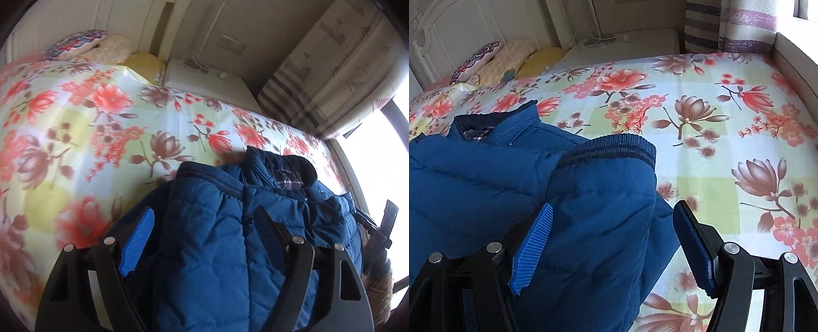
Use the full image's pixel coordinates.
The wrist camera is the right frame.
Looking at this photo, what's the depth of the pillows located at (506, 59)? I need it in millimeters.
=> About 881 millimeters
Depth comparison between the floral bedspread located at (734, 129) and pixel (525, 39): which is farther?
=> Pixel (525, 39)
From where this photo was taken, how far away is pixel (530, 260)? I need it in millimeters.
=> About 82 millimeters
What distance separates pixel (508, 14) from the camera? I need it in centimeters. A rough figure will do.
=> About 88 centimeters
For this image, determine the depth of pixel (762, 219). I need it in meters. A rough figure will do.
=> About 0.15 meters
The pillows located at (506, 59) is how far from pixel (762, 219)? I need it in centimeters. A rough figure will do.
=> About 114 centimeters
